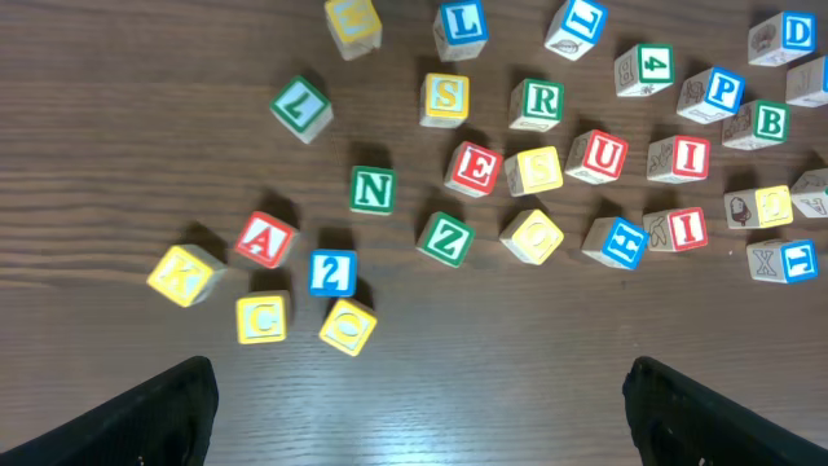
Does the yellow-faced cube at pixel (x=349, y=325) lie closer than 25 centimeters to the tips of the claw? Answer yes or no. Answer: Yes
How far must the end effector move forward until its tips are level with the green-edged cube at pixel (x=371, y=180)? Give it in cm. Tell me briefly. Answer: 20.2 centimeters.
Would you say the green-edged cube at pixel (x=371, y=180) is left or right of the gripper? Tell me briefly. Answer: Hmm, left.
